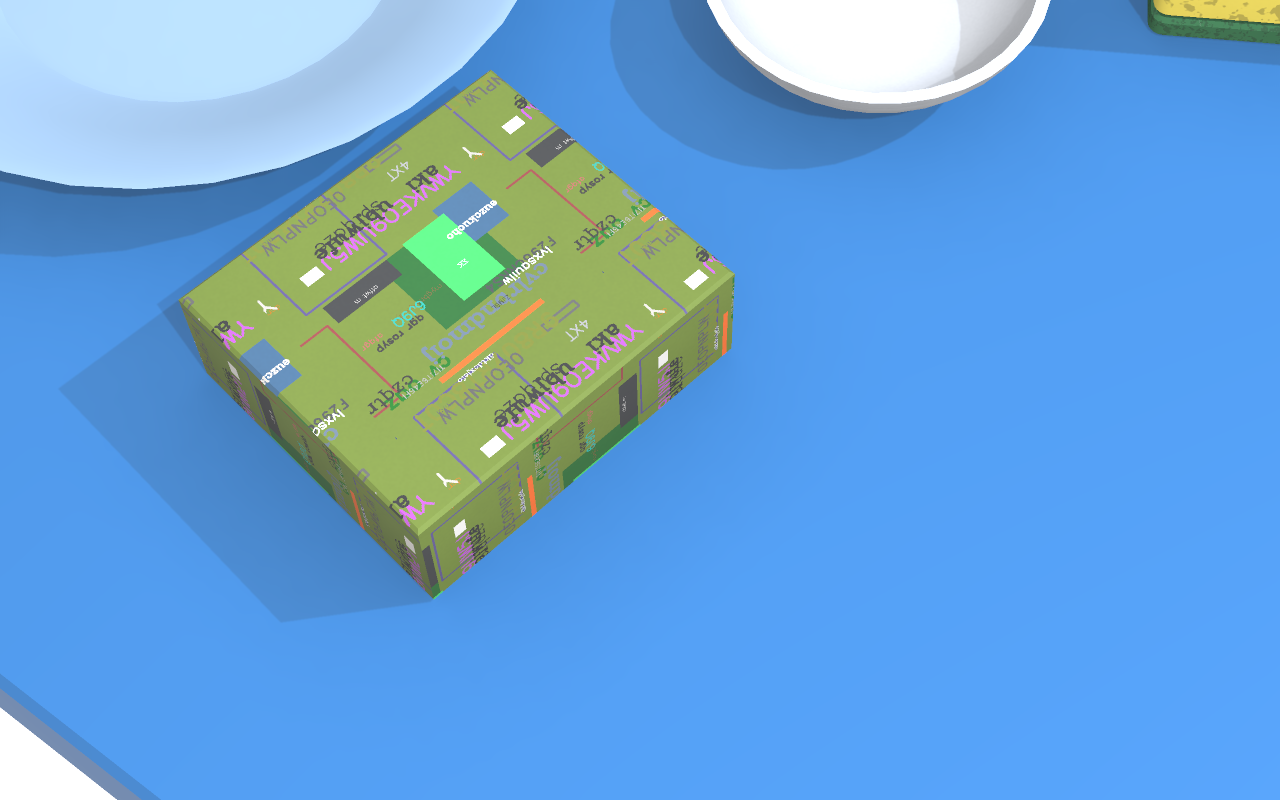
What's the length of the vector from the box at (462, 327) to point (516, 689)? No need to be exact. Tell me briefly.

Measured point to point, the box at (462, 327) and point (516, 689) are 7 cm apart.

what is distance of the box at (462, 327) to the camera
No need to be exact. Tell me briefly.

The range from the camera to the box at (462, 327) is 41 cm.

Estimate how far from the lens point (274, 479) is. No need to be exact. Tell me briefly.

Along the camera's viewing axis, point (274, 479) is 42 cm out.

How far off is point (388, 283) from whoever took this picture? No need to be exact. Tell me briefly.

The distance from the camera to point (388, 283) is 41 cm.

